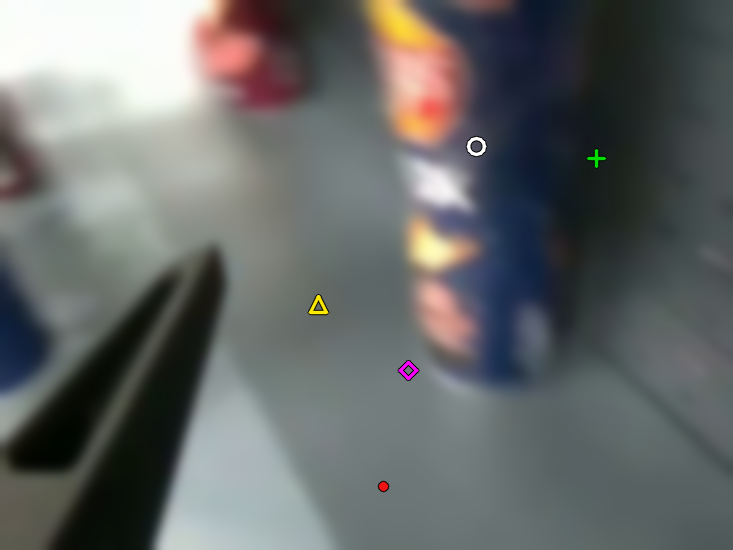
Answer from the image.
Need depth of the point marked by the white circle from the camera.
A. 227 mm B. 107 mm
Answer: A
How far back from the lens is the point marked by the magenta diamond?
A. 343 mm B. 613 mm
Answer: A
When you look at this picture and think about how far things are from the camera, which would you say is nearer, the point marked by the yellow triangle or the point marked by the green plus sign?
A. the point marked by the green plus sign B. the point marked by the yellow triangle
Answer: A
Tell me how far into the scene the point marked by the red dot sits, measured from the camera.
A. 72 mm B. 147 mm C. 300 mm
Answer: C
